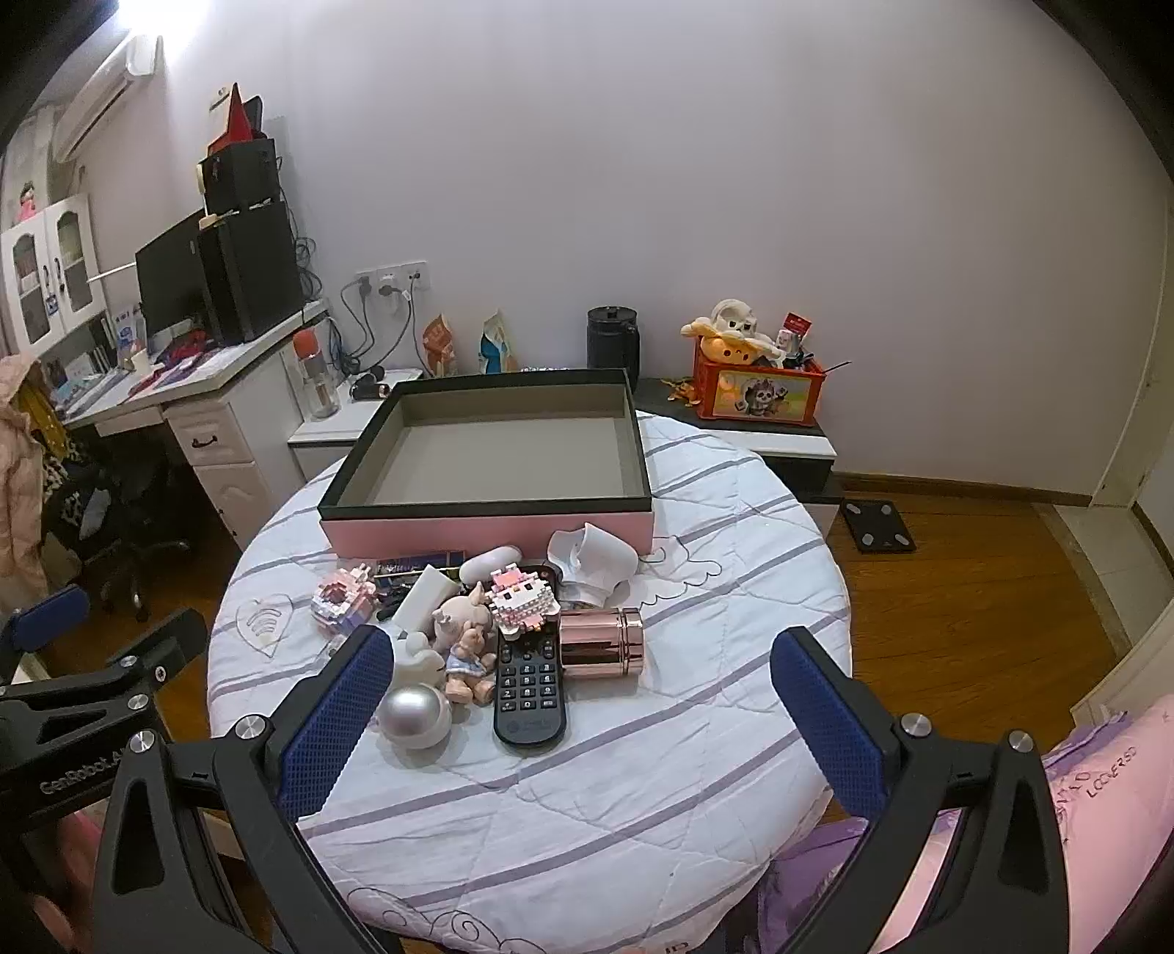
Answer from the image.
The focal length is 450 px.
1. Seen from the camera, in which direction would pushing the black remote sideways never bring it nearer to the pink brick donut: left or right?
right
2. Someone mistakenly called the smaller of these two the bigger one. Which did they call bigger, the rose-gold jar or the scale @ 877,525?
the rose-gold jar
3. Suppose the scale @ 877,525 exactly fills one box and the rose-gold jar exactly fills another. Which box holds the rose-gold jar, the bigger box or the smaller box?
the smaller box
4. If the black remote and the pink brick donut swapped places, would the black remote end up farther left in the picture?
yes
